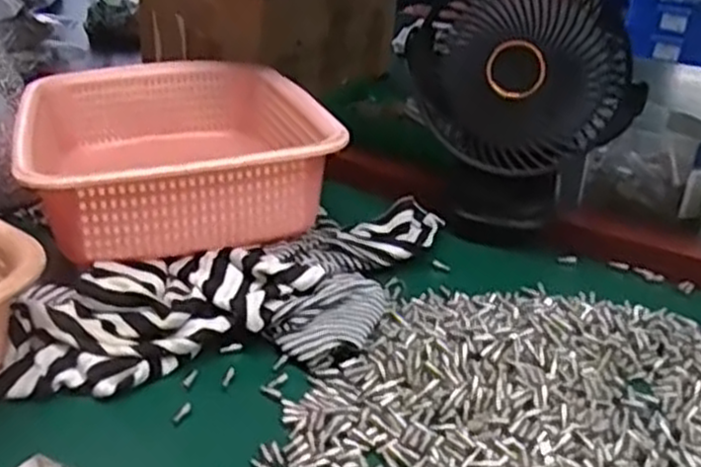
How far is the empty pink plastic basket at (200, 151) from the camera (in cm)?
60.9
